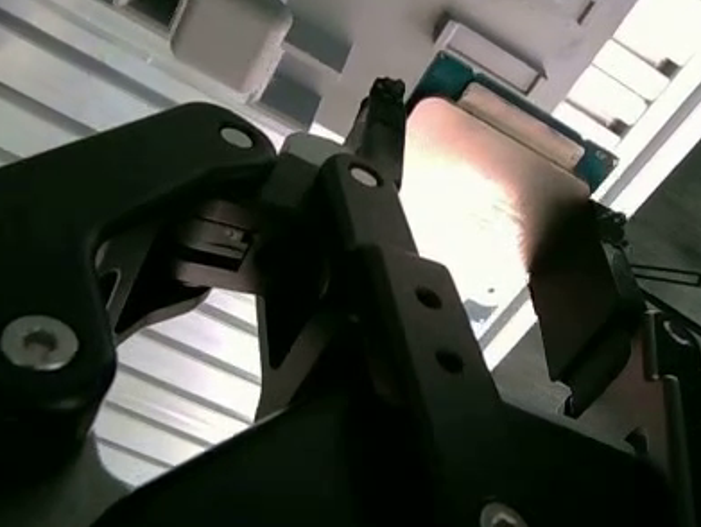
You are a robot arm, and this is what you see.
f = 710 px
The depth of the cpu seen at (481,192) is 0.14 m.
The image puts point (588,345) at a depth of 0.13 m.
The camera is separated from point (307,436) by 0.07 m.
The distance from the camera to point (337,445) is 0.07 m.
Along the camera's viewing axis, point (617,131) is 0.38 m out.
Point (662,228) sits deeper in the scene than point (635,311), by 1.24 m.
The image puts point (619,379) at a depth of 0.11 m.
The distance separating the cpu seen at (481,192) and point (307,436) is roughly 0.08 m.
